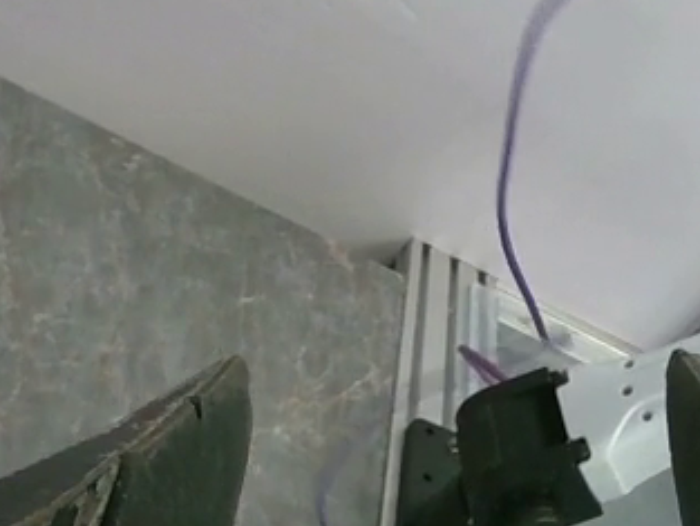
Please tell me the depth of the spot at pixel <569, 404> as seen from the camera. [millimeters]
about 464mm
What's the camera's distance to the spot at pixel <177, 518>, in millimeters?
about 116mm
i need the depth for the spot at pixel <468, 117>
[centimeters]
about 70.5cm
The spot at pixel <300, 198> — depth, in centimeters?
about 76.0cm
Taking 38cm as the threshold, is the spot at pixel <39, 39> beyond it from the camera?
yes
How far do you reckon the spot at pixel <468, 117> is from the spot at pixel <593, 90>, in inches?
about 4.0in
